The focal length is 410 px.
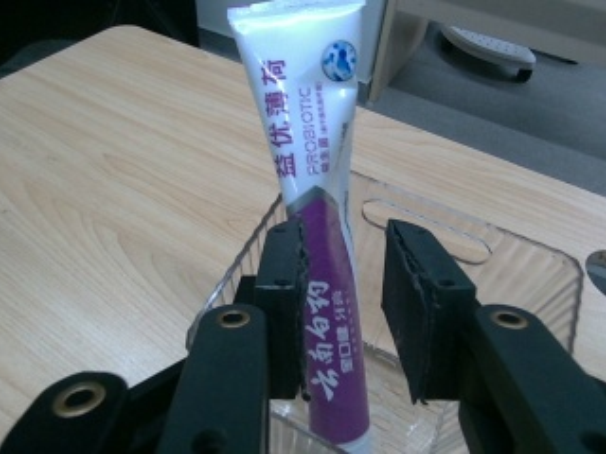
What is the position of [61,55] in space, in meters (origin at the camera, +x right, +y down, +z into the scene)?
(-0.249, -0.177, 0.426)

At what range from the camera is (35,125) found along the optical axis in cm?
35.1

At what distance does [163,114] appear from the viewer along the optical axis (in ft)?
1.223

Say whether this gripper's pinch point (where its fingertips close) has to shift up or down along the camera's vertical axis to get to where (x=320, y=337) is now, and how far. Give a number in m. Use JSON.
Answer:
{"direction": "down", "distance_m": 0.035}

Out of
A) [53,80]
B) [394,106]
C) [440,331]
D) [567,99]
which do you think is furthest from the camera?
[567,99]

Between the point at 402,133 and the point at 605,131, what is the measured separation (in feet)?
4.661

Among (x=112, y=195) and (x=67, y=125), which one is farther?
(x=67, y=125)

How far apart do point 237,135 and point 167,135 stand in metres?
0.059

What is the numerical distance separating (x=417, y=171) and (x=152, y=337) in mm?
240

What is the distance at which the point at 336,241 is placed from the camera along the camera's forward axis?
0.440 ft

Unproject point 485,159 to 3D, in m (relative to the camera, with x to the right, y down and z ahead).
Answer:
(0.162, -0.060, 0.362)

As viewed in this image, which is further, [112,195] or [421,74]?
[421,74]

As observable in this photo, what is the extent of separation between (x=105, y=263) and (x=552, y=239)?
1.045 ft

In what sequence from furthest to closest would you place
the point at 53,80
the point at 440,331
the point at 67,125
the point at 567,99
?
the point at 567,99, the point at 53,80, the point at 67,125, the point at 440,331

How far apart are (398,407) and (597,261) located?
198 millimetres

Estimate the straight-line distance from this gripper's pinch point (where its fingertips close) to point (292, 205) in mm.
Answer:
23

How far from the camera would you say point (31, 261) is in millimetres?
265

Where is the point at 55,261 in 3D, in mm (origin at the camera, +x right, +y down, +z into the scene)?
(-159, 23, 267)

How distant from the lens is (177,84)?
1.328 feet

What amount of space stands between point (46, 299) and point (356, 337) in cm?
19.5

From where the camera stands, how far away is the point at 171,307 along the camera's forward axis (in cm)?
25.0

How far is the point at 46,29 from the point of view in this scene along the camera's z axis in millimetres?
1326

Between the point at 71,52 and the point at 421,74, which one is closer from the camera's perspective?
the point at 71,52

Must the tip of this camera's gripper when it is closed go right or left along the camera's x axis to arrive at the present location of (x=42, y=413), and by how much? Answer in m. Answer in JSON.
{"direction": "left", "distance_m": 0.045}

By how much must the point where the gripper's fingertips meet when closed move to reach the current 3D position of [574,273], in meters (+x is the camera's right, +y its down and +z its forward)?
(0.083, 0.010, 0.027)

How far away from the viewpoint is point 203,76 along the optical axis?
416mm

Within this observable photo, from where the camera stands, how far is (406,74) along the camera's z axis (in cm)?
155.2
